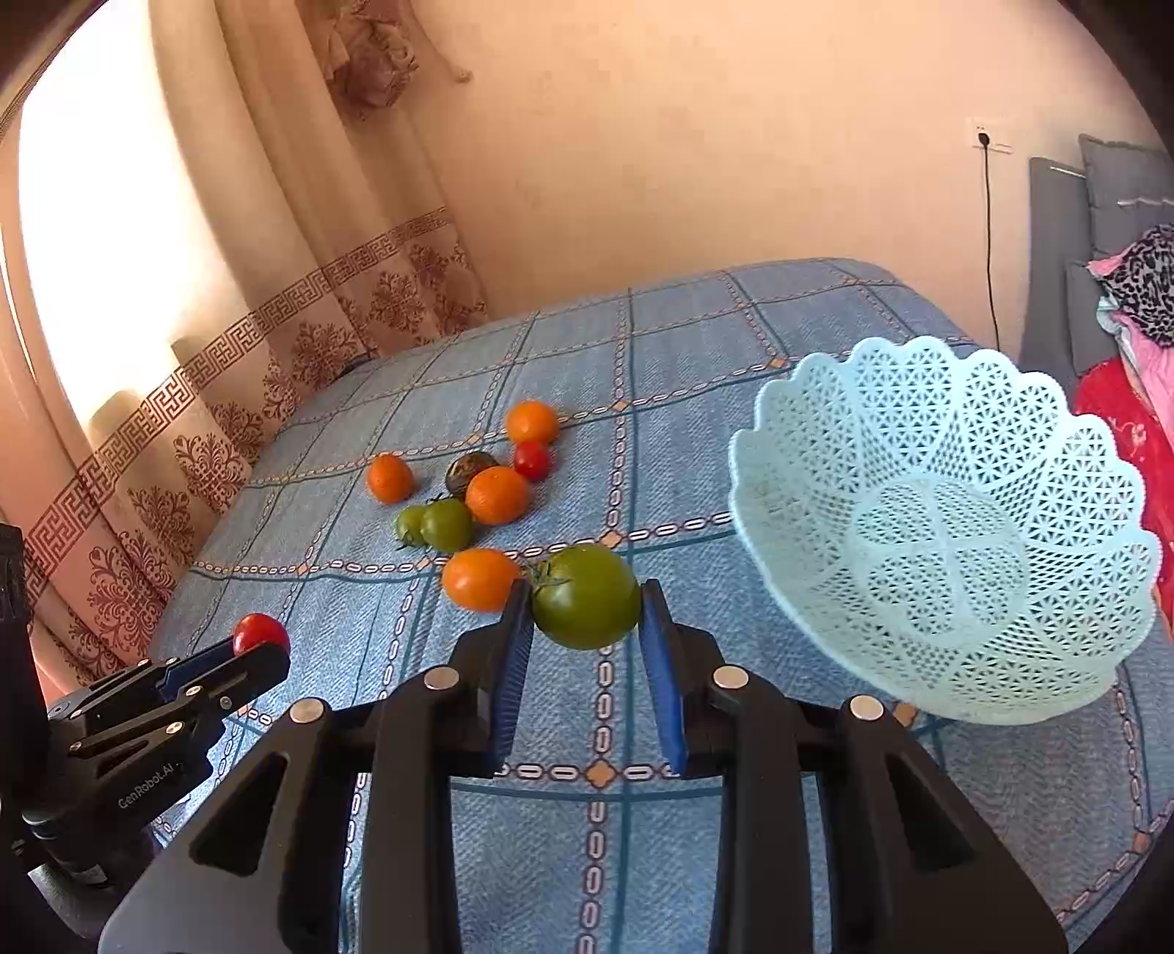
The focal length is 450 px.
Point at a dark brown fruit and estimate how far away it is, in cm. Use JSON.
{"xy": [458, 478], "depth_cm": 30.9}
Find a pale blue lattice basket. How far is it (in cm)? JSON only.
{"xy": [952, 534], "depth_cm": 16.5}
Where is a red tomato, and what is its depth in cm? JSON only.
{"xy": [254, 627], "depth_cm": 14.9}
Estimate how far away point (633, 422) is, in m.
0.329
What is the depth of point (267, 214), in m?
0.497
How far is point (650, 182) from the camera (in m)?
0.922
